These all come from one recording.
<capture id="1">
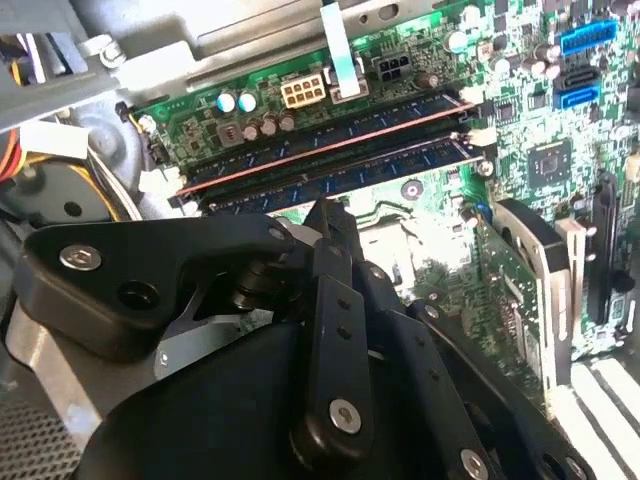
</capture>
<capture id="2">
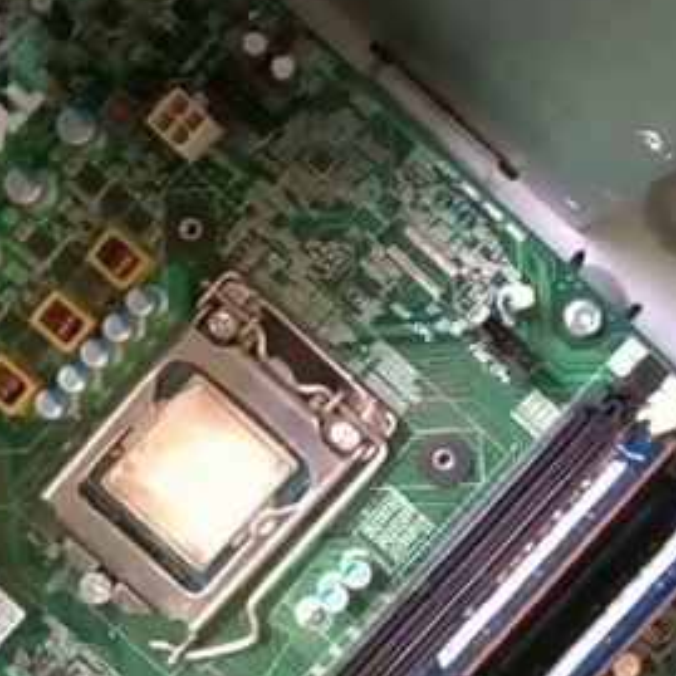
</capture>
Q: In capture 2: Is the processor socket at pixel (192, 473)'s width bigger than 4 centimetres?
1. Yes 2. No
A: 1. Yes
